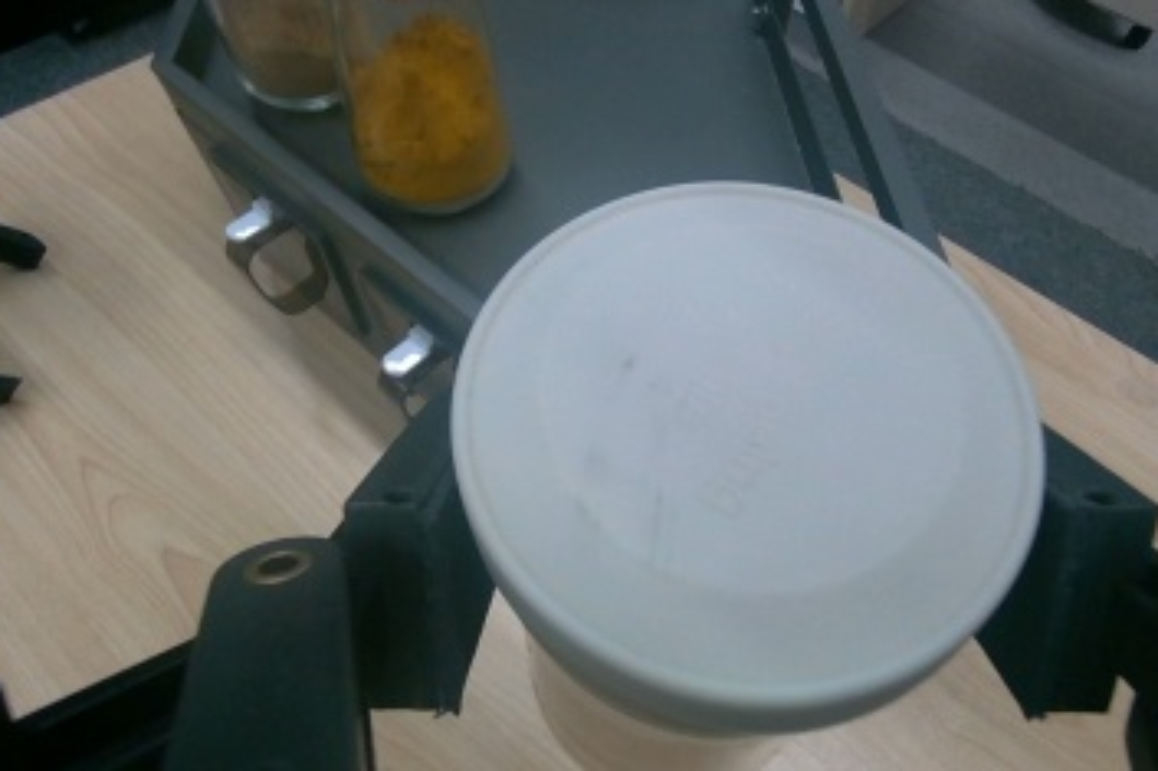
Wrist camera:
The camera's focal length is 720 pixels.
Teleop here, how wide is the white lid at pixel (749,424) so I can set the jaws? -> about 55 millimeters
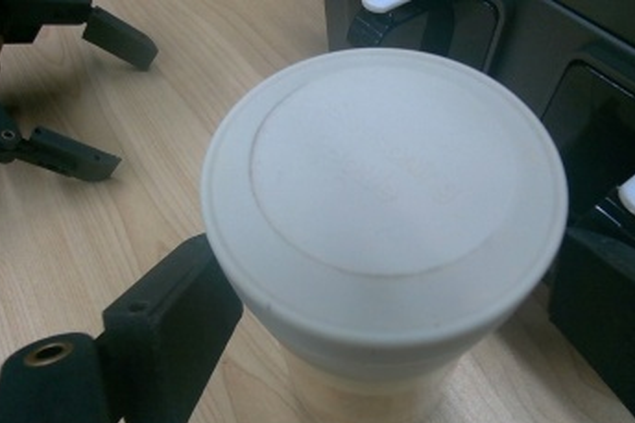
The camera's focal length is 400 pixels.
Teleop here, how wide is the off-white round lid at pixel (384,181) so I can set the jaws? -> about 64 millimeters
